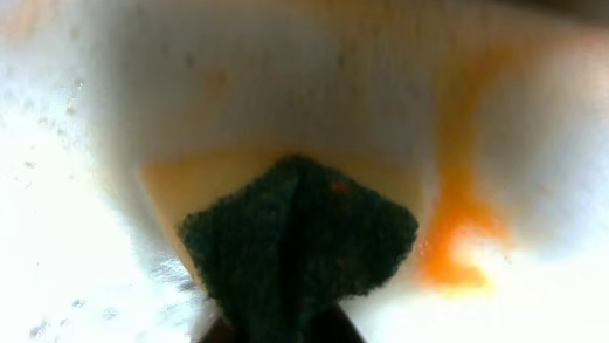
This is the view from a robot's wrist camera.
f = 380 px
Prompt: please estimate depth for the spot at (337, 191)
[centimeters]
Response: 7.8 centimeters

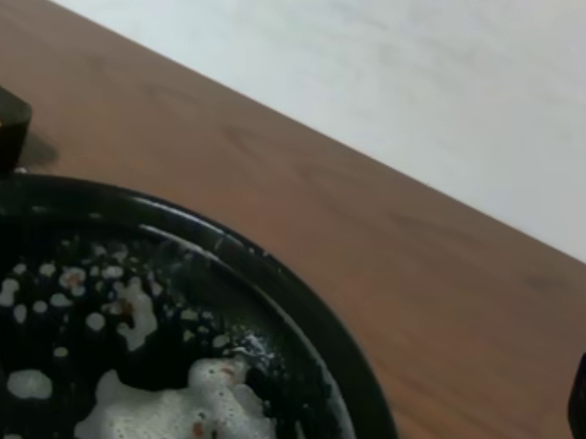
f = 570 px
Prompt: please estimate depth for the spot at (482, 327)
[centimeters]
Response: 44.4 centimeters

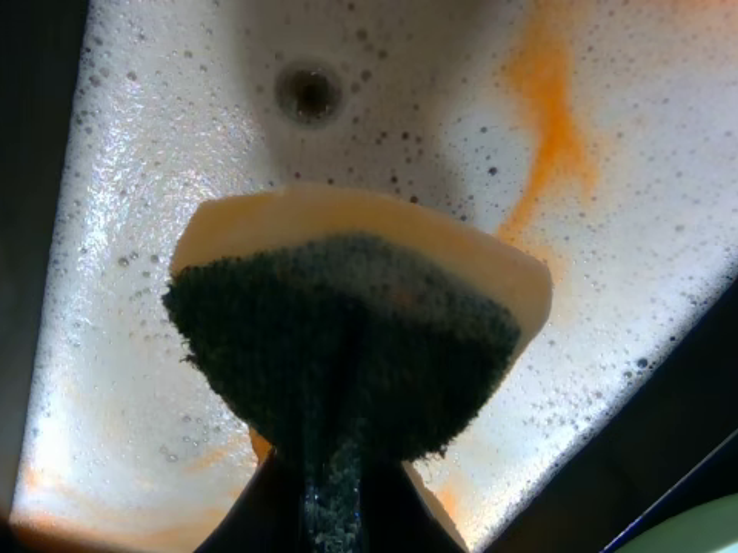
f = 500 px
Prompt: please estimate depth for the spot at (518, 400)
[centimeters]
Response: 16.5 centimeters

